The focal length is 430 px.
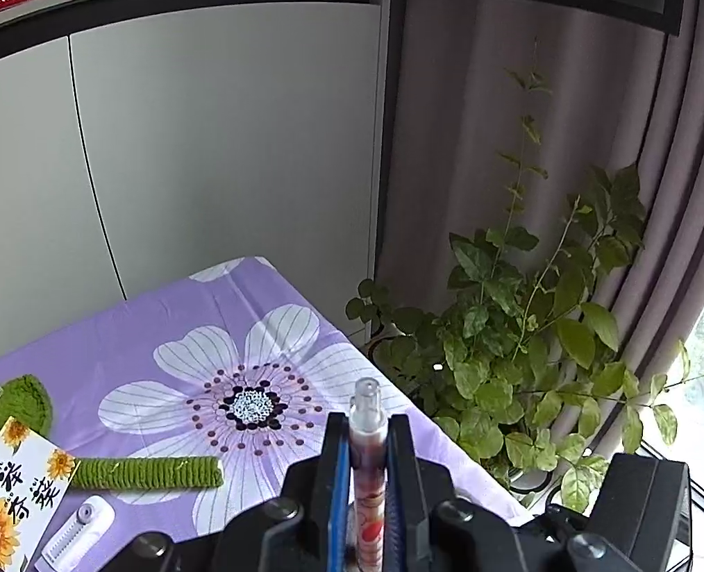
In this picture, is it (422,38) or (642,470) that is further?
(422,38)

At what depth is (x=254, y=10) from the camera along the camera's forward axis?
535mm

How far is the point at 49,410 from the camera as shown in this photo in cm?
29.4

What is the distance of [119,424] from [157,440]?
0.143 feet

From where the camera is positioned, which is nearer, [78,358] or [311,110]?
[78,358]

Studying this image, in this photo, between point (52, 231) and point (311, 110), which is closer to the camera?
point (52, 231)

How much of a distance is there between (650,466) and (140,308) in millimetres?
459

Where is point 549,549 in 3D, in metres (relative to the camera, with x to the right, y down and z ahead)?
(0.040, 0.053, 0.068)

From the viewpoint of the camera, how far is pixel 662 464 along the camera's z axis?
0.102 metres

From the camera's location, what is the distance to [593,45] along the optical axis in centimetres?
46.8

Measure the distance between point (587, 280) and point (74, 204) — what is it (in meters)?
0.760

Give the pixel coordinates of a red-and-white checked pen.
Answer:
(370, 491)

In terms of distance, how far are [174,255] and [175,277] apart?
0.041 meters

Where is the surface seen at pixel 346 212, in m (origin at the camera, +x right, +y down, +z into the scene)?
(-0.011, -0.150, 0.861)

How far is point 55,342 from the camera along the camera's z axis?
0.375m

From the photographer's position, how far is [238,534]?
69 mm

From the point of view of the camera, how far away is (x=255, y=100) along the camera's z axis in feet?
2.038

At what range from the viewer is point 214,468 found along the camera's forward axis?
0.260 m
